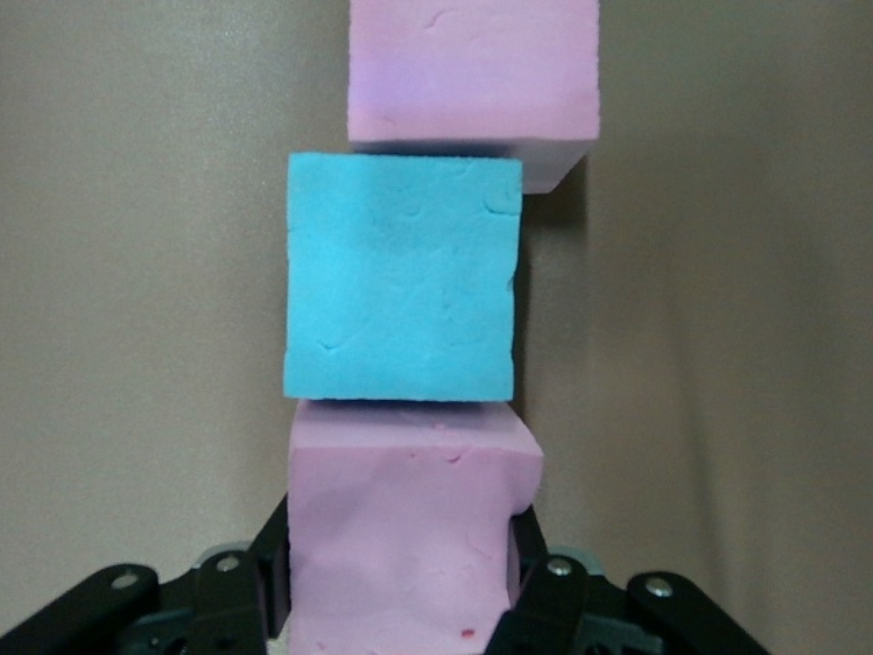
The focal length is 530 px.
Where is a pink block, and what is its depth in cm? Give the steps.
Location: (407, 490)
Opposite edges: (289, 528), (508, 528)
Size in the image = 508 - 289 = 219 px
Physical size ≈ 5.3 cm
Distance from the camera = focal length × physical size / size in the image = 530 × 5.3 / 219 = 12.8 cm
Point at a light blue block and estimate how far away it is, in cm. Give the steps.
Location: (404, 242)
Opposite edges: (400, 398), (405, 157)
Size in the image = √((405 - 400)² + (398 - 157)²) = 241 px
Physical size ≈ 6.0 cm
Distance from the camera = focal length × physical size / size in the image = 530 × 6.0 / 241 = 13.2 cm
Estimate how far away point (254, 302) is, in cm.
18.6
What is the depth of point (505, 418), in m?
0.147
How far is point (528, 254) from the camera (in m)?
0.193
